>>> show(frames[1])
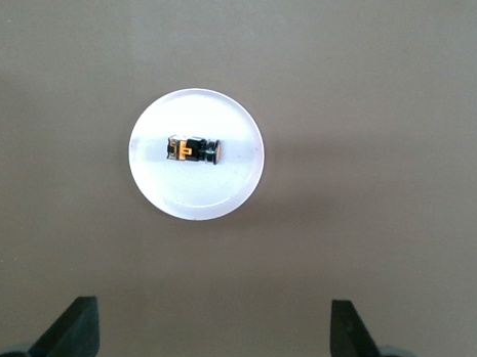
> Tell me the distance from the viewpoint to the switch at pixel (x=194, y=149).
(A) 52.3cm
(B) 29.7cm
A
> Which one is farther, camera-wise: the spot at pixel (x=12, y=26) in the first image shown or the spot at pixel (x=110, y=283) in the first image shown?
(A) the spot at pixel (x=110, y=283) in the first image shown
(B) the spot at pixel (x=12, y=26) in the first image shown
A
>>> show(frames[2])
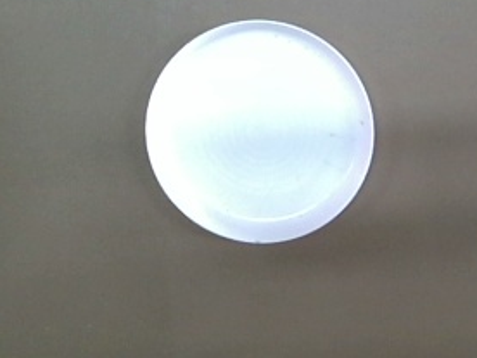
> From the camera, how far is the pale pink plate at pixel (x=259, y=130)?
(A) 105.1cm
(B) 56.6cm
B
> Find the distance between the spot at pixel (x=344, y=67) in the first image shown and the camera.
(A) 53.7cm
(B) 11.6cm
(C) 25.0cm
A
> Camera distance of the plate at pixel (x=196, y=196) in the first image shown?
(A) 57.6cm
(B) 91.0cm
A
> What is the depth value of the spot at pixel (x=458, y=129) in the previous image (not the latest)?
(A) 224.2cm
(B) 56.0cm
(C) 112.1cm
B
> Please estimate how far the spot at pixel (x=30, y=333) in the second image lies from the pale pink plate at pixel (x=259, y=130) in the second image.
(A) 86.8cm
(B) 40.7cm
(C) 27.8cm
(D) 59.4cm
C
